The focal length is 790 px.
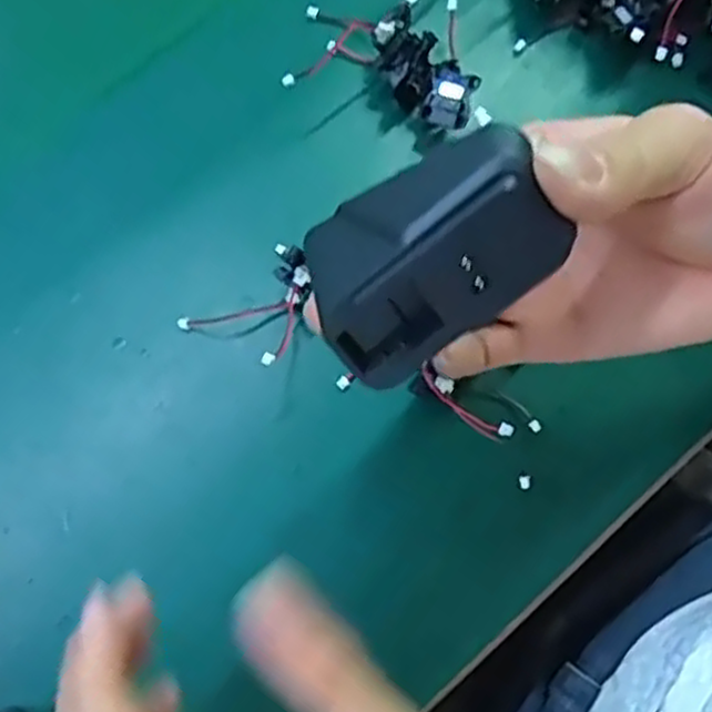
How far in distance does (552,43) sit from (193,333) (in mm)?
226

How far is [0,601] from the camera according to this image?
31.3cm

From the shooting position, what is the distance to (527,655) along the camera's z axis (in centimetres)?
42.7

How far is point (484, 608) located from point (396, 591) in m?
0.039

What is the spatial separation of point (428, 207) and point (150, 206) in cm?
22.3

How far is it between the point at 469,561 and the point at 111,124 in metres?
0.284

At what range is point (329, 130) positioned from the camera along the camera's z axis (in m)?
0.396

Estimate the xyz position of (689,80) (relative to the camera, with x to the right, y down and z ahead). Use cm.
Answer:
(15.8, -12.9, 40.2)

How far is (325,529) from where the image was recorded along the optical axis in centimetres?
33.2

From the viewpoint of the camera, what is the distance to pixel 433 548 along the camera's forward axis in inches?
13.22

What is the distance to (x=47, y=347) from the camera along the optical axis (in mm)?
350

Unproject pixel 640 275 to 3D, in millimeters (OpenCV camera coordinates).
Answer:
(93, -25, 267)

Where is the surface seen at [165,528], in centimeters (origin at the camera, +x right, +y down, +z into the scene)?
(-8.0, 7.2, 32.2)

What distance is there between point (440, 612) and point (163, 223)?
22.0 cm

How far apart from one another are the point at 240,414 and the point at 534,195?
0.584 ft

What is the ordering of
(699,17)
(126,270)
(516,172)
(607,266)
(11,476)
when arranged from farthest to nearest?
1. (699,17)
2. (126,270)
3. (11,476)
4. (607,266)
5. (516,172)

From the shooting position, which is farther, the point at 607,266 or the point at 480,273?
the point at 607,266

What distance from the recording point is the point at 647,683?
38.7 cm

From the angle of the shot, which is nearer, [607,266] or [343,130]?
[607,266]

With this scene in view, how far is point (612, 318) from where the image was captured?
0.273 m

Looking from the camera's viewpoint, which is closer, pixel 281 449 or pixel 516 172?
pixel 516 172

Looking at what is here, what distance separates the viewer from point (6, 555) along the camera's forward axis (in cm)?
31.7

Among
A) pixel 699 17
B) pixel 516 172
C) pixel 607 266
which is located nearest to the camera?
pixel 516 172
